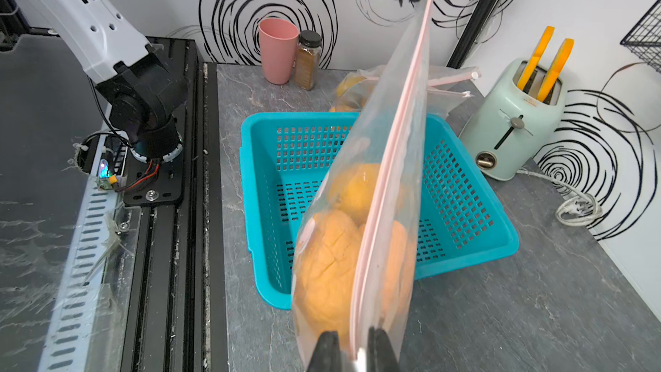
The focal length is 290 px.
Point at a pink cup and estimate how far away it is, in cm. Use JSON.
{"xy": [278, 31], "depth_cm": 59.5}
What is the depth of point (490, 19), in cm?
80.0
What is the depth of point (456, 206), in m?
0.481
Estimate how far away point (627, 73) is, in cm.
53.8
